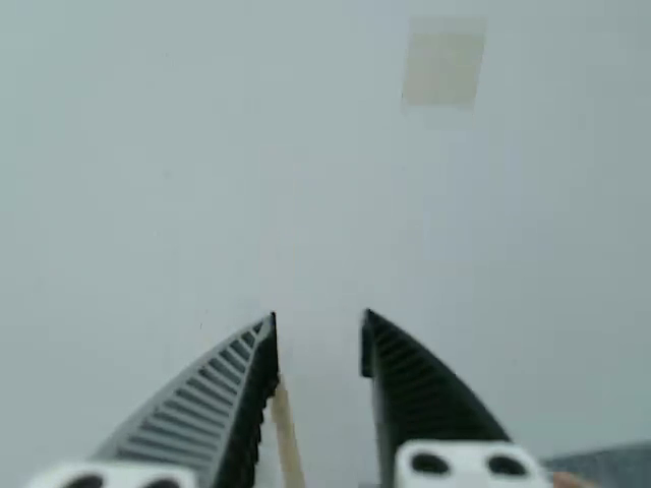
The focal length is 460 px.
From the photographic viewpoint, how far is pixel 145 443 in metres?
0.079

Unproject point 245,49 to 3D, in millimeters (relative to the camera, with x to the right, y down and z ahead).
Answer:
(-35, -93, 227)

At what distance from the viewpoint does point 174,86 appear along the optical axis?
23.0cm

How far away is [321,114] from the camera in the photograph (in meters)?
0.239

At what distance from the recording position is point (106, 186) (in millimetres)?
245

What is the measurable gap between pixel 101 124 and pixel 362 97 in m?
0.133

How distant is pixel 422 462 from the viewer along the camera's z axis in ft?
0.225

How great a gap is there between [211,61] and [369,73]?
79mm

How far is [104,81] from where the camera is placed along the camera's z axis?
0.228 m

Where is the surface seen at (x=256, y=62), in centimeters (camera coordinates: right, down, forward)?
(-3.0, -8.8, 22.9)

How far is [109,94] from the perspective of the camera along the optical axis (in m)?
0.230

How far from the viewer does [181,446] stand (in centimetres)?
7.9

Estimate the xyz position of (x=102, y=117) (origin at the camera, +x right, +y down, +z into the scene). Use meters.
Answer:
(-0.108, -0.062, 0.233)

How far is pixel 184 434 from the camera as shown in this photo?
8.1 centimetres
